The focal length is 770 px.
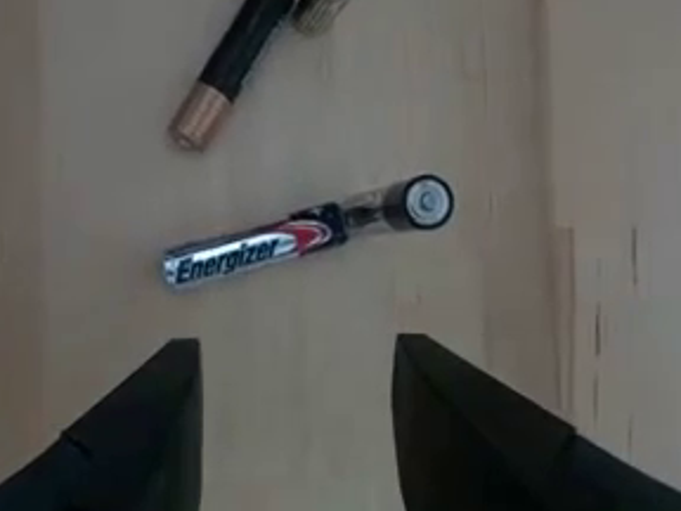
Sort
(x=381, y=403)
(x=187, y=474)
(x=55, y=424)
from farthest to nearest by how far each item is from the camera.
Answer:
1. (x=381, y=403)
2. (x=55, y=424)
3. (x=187, y=474)

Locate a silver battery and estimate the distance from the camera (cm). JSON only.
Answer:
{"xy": [308, 230], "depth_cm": 17.7}

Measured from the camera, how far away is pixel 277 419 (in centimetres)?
18.1

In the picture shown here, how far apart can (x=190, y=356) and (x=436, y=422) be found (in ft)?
0.103

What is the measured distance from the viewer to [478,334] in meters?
0.195

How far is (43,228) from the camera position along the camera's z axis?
6.61 inches

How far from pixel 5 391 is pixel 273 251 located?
0.068 m

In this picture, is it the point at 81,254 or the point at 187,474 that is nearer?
the point at 187,474

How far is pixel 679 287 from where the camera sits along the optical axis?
8.25 inches

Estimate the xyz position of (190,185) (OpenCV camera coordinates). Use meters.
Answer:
(-0.035, -0.016, 0.177)

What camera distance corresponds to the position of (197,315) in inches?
6.96

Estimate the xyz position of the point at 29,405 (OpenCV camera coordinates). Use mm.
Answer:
(-70, 34, 166)

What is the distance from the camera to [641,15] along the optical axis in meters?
0.210

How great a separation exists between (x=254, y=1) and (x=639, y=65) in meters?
0.101

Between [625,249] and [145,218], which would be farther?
[625,249]

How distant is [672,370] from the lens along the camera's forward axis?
0.208 metres

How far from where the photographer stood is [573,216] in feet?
0.665

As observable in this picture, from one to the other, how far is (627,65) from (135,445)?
178 millimetres
